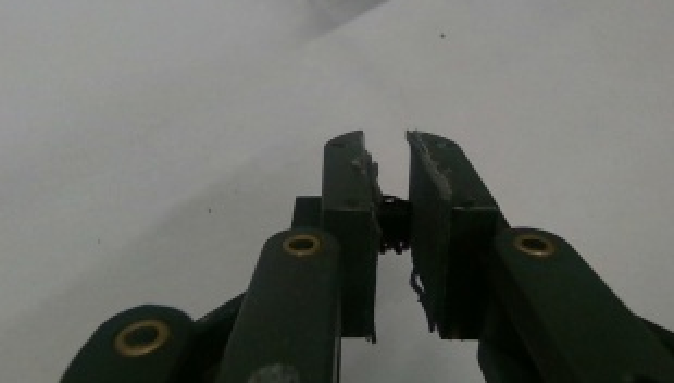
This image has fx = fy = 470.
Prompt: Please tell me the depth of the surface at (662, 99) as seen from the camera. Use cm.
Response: 18.8 cm

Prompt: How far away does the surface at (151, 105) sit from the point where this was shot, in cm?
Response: 14.6 cm

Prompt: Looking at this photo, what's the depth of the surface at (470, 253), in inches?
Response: 3.0 in

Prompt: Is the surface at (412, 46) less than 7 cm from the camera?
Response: no

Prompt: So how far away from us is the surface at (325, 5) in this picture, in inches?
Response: 7.0 in

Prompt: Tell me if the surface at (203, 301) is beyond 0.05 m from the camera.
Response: yes

